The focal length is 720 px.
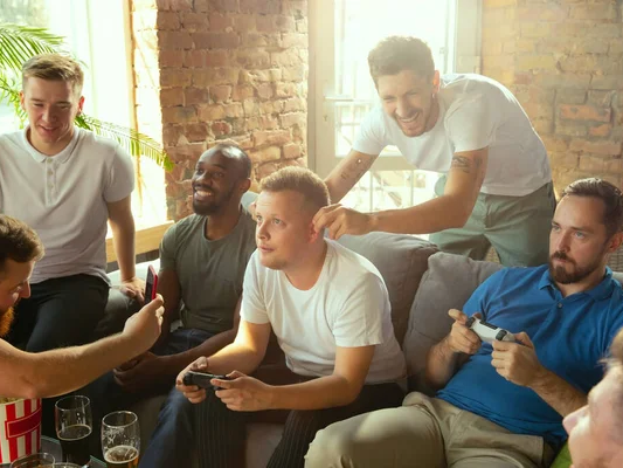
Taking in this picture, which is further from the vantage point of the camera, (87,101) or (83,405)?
(87,101)

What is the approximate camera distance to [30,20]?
3.29m

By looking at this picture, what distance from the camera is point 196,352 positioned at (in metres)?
2.38

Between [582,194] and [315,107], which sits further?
[315,107]

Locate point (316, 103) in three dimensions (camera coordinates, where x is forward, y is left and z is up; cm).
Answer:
(432, -3, 78)

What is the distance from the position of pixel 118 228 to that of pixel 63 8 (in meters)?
1.36

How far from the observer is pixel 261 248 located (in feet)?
6.60

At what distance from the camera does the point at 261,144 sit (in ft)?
13.1

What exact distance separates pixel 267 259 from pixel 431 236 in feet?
3.48

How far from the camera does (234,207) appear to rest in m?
2.57

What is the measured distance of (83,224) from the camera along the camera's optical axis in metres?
2.58

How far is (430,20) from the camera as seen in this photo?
4568mm

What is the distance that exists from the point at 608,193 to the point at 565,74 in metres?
2.77

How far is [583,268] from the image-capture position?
1.91 metres

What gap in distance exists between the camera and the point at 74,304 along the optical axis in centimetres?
243

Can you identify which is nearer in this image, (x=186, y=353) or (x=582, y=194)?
(x=582, y=194)

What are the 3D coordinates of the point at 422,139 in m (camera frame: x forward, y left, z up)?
(2.50, -0.38, 0.32)

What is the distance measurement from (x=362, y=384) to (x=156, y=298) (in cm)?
60

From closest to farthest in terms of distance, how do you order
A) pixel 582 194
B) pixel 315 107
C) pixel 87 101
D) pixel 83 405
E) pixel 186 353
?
pixel 83 405 < pixel 582 194 < pixel 186 353 < pixel 87 101 < pixel 315 107

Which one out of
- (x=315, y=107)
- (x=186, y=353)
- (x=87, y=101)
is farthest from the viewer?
(x=315, y=107)

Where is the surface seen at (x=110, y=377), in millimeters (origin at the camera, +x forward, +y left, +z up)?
(2387, 667, -475)

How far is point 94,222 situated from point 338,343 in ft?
3.78

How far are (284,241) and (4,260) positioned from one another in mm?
718
